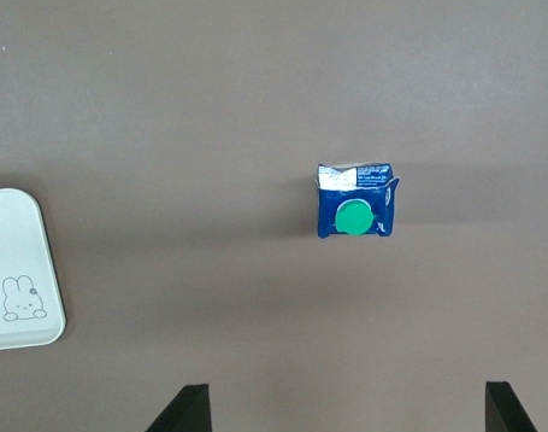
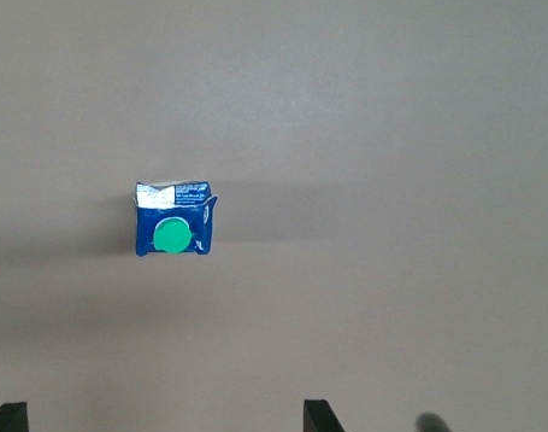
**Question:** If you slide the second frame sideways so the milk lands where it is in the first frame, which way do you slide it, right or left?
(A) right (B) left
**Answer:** (A)

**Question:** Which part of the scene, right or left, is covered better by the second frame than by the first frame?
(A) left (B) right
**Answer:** (B)

